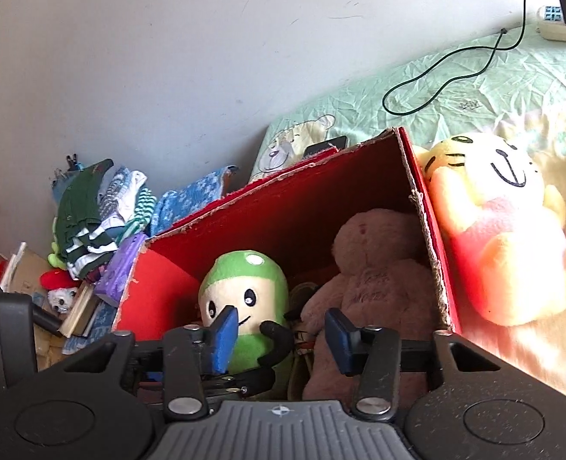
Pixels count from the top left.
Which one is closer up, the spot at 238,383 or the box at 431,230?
The box at 431,230
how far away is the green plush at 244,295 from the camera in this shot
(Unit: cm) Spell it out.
Twenty-three centimetres
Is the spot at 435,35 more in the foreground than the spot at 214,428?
No
